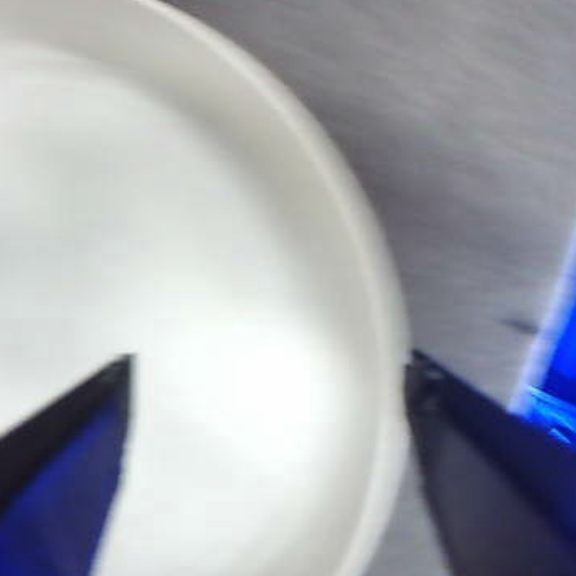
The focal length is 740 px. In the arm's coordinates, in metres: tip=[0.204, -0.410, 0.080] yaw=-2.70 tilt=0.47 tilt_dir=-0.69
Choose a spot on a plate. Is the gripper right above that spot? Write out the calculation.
Plate: pixel (31, 278)
Going straight down, the gripper lands at: (323, 344)
Error right in the image ≈ -0.083 m
Error up in the image ≈ 0.018 m
Image right, in the arm's axes = (cos(yaw), sin(yaw)) = (cos(-2.70), sin(-2.70)) = (-0.904, -0.427)
Image up, in the arm's axes = (-sin(yaw), cos(yaw)) = (0.427, -0.904)
Move = error right · image right + error up · image up = -0.083 · (-0.904, -0.427) + 0.018 · (0.427, -0.904) = (0.083, 0.019) m
Target = tip + move = (0.204, -0.410) + (0.083, 0.019) = (0.287, -0.391) m
Length of the move = √(0.083² + 0.019²) = 0.085 m
Lined up (within 0.02 m)? 0.085 ≥ 0.02, so no
